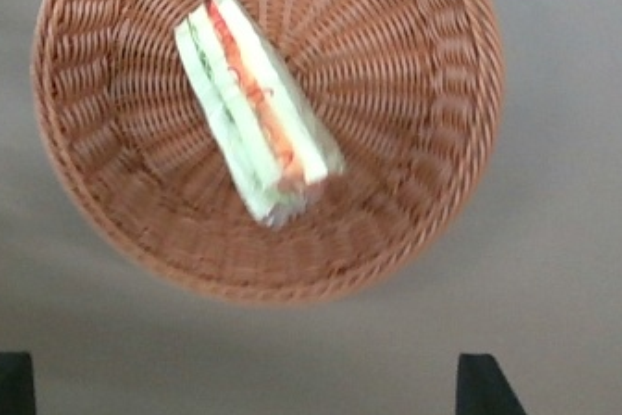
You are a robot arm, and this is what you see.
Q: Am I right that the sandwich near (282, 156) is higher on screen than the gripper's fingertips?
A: yes
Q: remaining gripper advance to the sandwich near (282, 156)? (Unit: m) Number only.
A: 0.23
